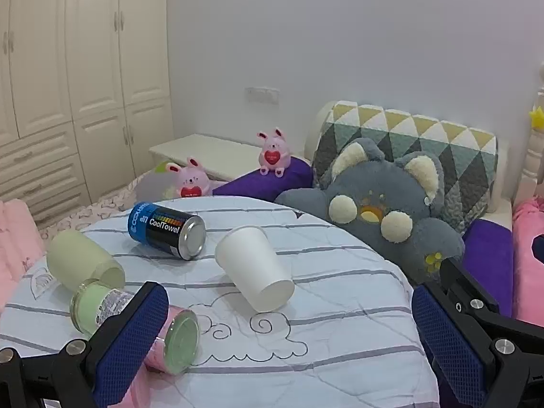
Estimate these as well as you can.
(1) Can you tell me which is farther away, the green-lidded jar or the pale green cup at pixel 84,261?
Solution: pale green cup
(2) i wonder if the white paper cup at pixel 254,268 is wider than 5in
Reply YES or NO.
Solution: NO
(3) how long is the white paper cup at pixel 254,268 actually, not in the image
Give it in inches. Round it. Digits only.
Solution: 4
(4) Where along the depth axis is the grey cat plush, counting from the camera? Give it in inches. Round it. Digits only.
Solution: 33
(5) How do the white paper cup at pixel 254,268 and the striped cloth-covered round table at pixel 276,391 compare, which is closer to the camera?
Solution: striped cloth-covered round table
